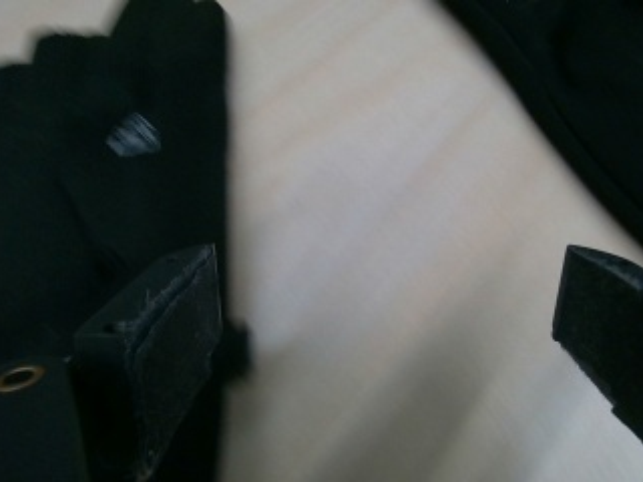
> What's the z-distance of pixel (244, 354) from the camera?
132 millimeters.
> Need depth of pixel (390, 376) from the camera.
126 millimeters.
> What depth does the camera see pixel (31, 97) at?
163 millimeters.
